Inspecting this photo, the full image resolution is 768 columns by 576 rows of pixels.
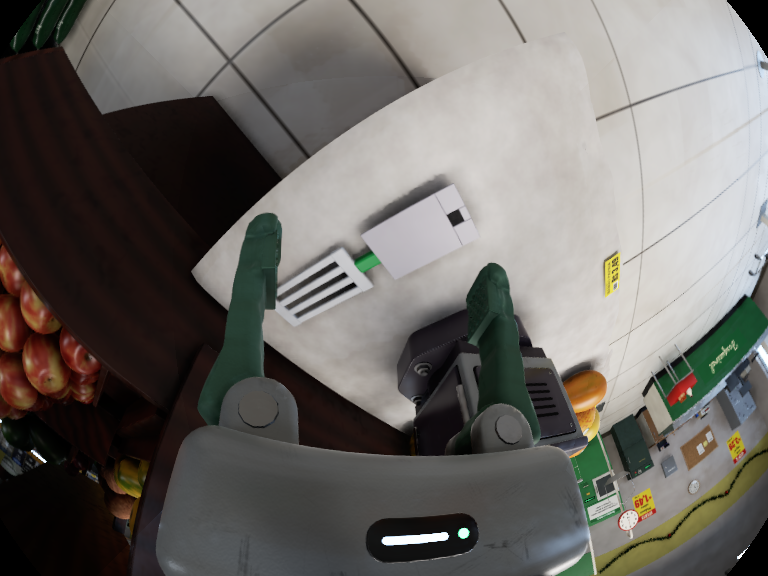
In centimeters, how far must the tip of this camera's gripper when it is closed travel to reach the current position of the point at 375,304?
22.6

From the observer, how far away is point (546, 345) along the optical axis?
43.0 cm

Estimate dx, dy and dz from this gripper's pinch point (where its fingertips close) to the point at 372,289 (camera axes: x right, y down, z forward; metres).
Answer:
(-0.014, 0.016, 0.207)

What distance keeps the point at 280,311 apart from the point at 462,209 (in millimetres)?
268

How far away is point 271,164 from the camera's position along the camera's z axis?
864mm

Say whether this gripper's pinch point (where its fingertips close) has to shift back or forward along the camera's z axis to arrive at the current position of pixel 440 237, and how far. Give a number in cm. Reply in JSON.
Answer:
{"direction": "forward", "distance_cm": 14.3}

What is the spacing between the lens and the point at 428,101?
0.206 m

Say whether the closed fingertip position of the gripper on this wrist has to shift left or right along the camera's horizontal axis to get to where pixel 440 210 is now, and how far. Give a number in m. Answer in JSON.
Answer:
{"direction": "right", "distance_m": 0.058}

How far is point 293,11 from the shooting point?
0.511 meters

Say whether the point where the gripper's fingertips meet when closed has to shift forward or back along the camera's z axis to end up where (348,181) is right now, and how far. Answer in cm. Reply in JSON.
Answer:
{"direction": "forward", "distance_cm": 12.0}

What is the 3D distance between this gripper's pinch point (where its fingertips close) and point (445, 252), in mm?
171

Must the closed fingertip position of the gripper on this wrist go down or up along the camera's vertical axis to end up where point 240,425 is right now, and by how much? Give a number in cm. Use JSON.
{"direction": "down", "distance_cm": 4.3}

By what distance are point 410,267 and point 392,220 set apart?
62 millimetres

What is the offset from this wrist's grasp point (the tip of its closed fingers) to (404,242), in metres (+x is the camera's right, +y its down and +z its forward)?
(0.023, -0.034, 0.148)

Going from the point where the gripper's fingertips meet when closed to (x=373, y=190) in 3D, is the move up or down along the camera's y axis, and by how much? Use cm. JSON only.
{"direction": "up", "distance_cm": 8.5}

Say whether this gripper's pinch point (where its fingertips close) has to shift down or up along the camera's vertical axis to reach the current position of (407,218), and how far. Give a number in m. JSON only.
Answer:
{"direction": "up", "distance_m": 0.056}

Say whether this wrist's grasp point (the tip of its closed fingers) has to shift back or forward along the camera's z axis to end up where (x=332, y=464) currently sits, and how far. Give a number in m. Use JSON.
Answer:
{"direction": "back", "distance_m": 0.098}

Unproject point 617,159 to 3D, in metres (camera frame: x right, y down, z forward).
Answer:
(1.055, -0.580, 0.794)

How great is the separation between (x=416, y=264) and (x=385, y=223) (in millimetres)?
61

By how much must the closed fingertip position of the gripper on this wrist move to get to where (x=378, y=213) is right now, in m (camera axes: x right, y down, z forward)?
(-0.005, -0.065, 0.143)
